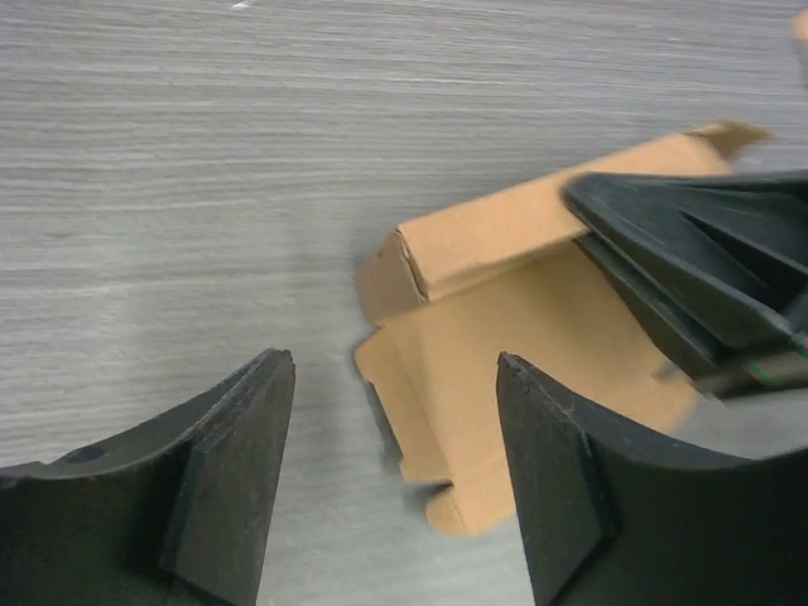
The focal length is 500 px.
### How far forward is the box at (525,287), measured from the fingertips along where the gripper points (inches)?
3.6

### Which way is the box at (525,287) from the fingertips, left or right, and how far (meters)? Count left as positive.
-0.067

